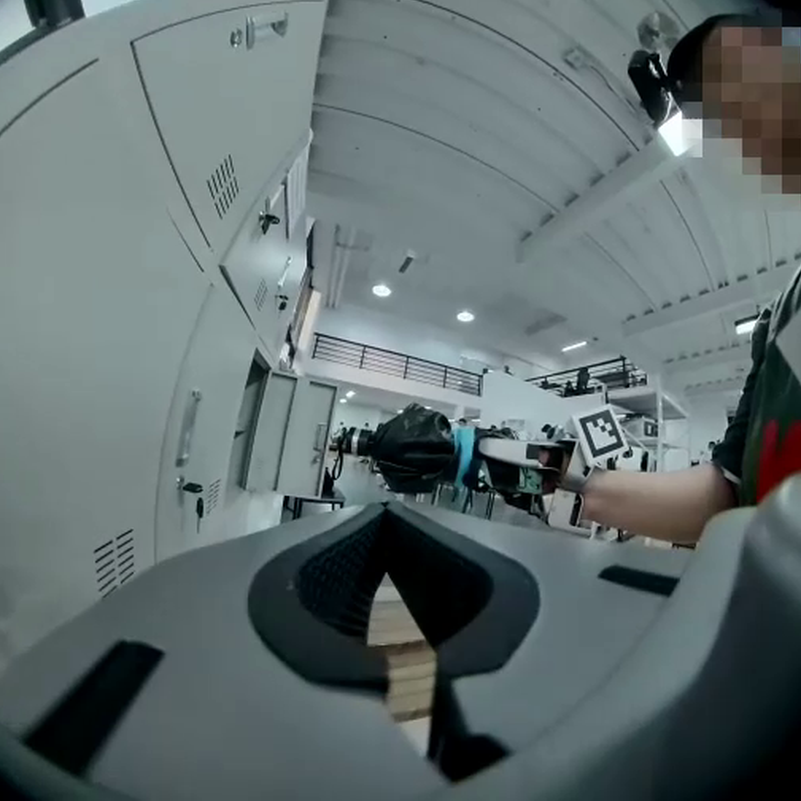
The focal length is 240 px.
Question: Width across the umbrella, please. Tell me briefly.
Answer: Somewhere near 12.1 centimetres.

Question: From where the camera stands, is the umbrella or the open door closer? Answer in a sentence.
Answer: I'd say the umbrella.

